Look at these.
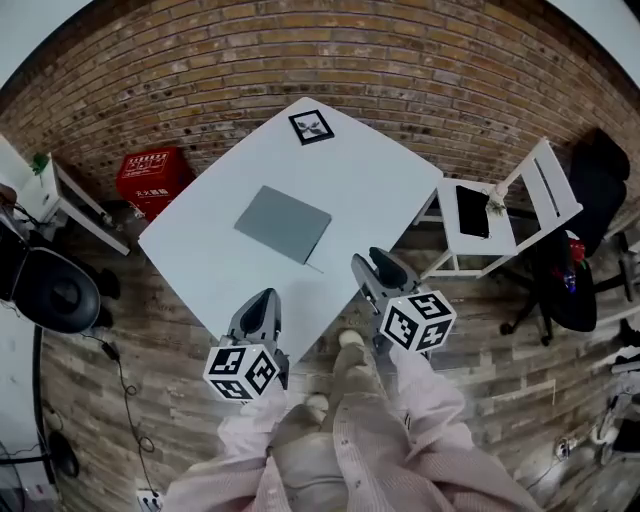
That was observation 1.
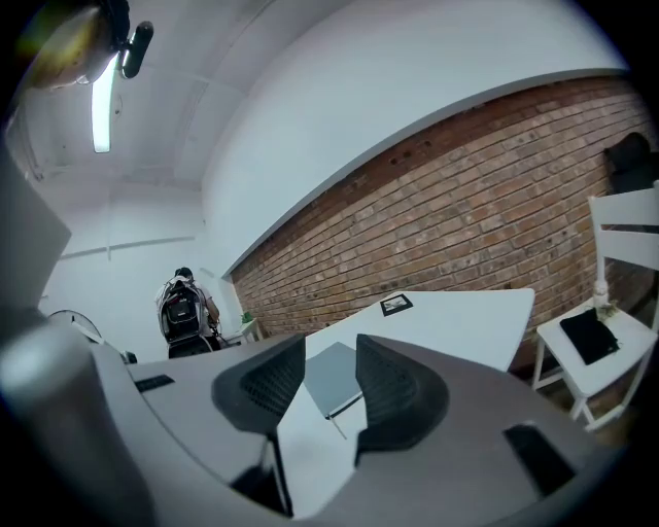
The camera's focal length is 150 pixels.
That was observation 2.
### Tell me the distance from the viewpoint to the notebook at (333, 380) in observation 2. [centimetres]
28.9cm

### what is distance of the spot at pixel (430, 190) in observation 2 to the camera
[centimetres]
60.8cm

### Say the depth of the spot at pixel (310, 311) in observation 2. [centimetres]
115.8cm

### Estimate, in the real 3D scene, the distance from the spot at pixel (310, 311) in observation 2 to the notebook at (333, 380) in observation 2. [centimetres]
89.5cm

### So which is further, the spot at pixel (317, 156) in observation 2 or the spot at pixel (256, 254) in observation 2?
the spot at pixel (256, 254) in observation 2

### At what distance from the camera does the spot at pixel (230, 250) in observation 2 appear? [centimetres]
155.4cm

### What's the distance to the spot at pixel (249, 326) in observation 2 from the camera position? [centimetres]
138.3cm

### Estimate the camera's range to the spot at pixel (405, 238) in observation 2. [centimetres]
71.2cm

